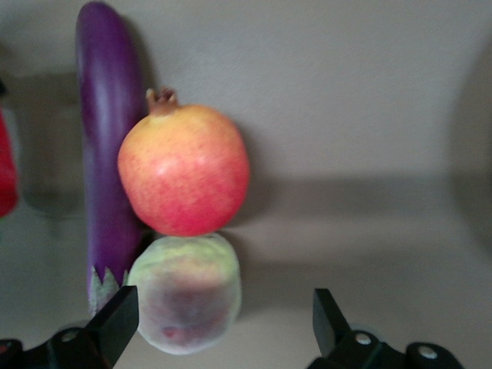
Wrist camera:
[request] If my eyes are on the eggplant near (108, 154) and I'm where the camera is, should I glance right or left to spot the red-orange apple-like ball near (185, 169)?
A: right B: left
[reply] A
[request] To tow the eggplant near (108, 154) farther from the pale peach near (185, 303), which way should the robot drag it, left or right?
A: left B: right
[reply] A
[request] A caption banner slides in from one edge of the photo. From which edge, top or bottom, must it come to cover the pale peach near (185, 303) before the eggplant near (108, 154)?
A: top B: bottom
[reply] B
